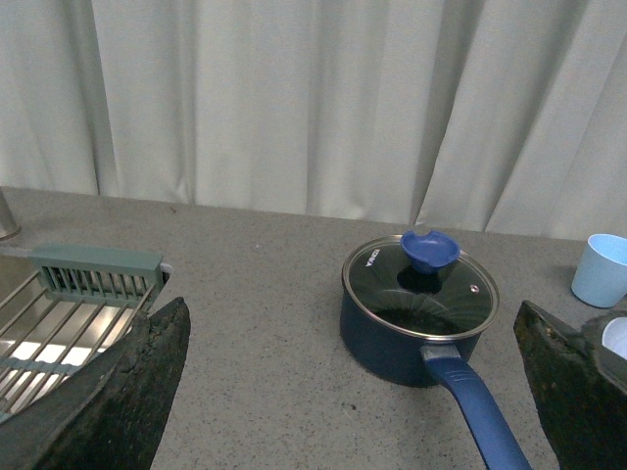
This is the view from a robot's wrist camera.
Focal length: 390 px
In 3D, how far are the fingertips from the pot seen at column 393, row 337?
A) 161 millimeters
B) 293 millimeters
B
